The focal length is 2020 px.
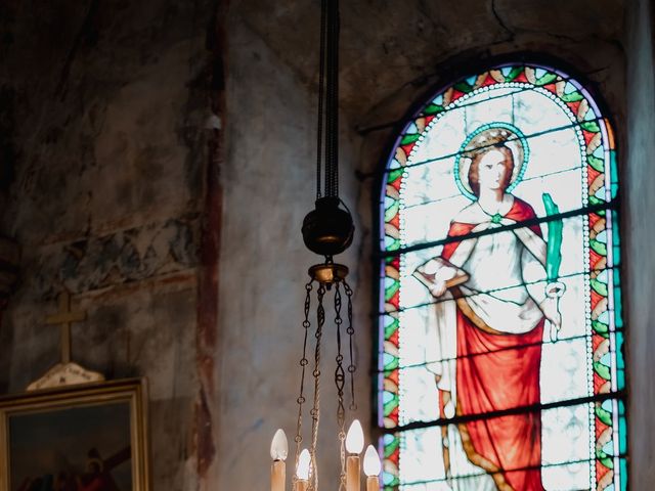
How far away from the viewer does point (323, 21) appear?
9587 mm

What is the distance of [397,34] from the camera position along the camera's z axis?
10.6 metres

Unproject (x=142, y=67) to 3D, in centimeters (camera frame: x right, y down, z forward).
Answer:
(-96, -93, 1052)

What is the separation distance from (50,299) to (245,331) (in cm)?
114

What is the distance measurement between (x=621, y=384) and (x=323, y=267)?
2041 mm

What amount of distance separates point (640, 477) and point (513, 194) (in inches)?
79.9

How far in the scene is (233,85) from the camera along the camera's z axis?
1026 centimetres

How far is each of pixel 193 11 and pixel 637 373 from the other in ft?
10.1

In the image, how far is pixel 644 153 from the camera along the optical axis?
8965 millimetres

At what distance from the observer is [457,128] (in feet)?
35.2

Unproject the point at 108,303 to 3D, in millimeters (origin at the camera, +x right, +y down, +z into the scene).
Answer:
(-1085, 287, 10034)

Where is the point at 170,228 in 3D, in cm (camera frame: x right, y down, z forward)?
(-77, -8, 995)

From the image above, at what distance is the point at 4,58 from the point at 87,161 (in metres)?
0.97

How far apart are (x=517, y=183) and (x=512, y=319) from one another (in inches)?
30.4

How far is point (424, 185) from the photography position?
1069cm

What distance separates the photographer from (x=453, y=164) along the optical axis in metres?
10.6

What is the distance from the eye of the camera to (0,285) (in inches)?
410

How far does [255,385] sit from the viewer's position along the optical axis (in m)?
9.70
